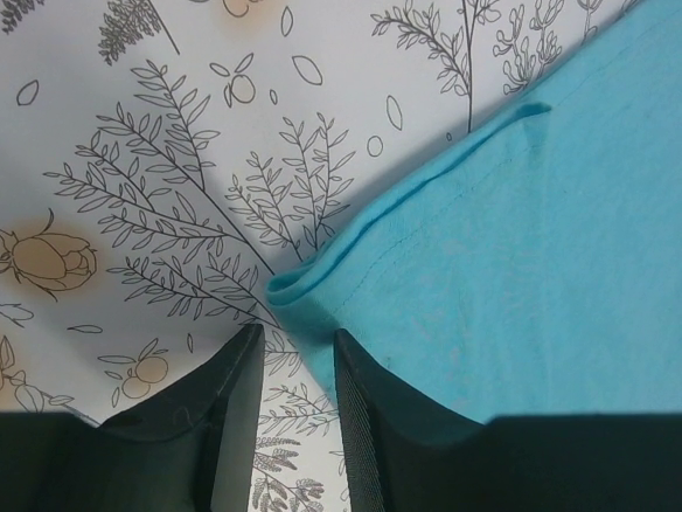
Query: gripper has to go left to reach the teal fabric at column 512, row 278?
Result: no
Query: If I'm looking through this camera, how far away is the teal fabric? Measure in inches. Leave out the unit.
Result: 7.6
